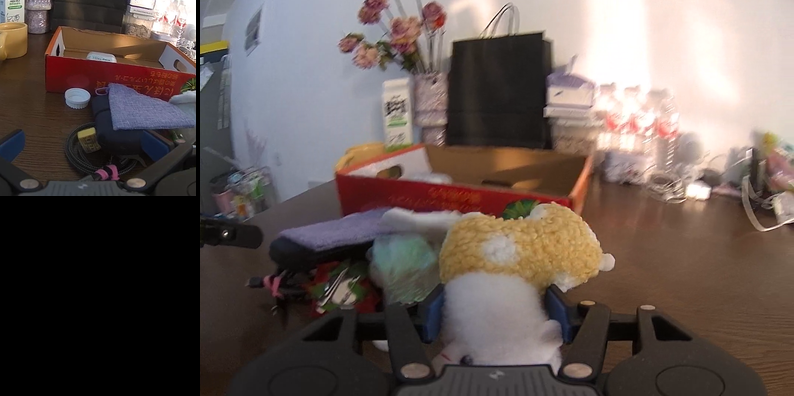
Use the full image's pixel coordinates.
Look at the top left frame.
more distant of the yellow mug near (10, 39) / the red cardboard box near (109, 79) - The yellow mug
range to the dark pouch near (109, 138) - 6.9 inches
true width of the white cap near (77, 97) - 1.6 inches
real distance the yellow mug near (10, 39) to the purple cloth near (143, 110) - 13.6 inches
